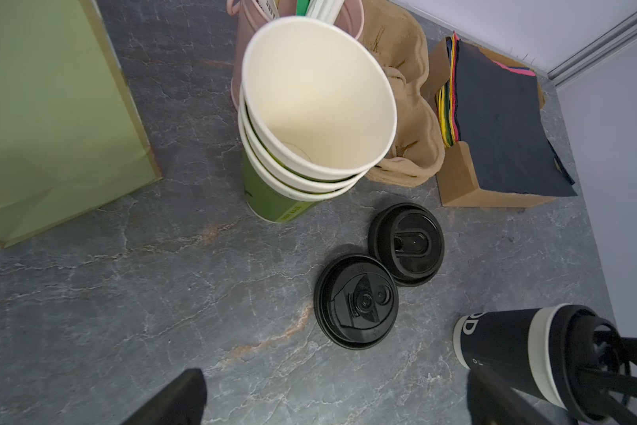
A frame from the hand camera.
(1) Moving the lid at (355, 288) toward the cardboard box at (460, 191): is that a move to the left or to the right in this view?
Solution: right
(2) With the lid as the fixed target, is the cardboard box at (460, 191) moved down or up in the image?
Solution: down
